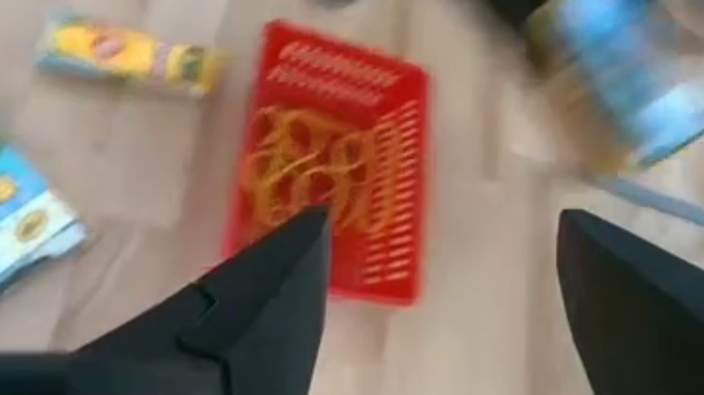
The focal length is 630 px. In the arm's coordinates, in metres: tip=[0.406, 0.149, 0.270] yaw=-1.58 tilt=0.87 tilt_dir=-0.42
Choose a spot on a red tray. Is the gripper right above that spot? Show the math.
Red tray: at (336, 121)
Where the gripper would land: (193, 344)
Offset right in the picture: about 0.073 m
Offset up in the picture: about 0.143 m
Picture right, in the arm's axes = (cos(yaw), sin(yaw)) = (cos(-1.58), sin(-1.58)) = (-0.009, -1.000)
Picture up, in the arm's axes = (-sin(yaw), cos(yaw)) = (1.000, -0.009)
Move = offset right * picture right + offset up * picture up = 0.073 * (-0.009, -1.000) + 0.143 * (1.000, -0.009) = (0.142, -0.074) m
Target = tip + move = (0.406, 0.149) + (0.142, -0.074) = (0.548, 0.075) m
Length of the move = sqrt(0.142^2 + (-0.074)^2) = 0.160 m
Lined up (within 0.02 m)? 0.160 >= 0.02, so no
